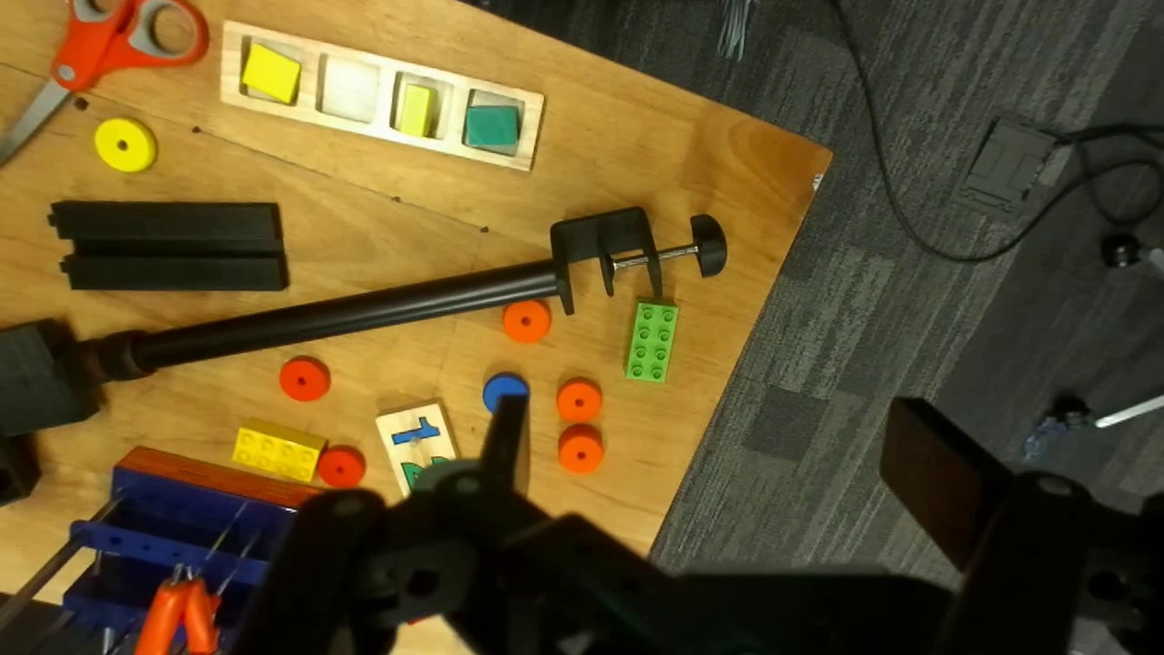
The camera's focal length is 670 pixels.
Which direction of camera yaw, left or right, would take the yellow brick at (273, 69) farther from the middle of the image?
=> Right.
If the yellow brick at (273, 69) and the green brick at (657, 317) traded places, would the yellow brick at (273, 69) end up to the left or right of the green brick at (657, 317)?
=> Right.
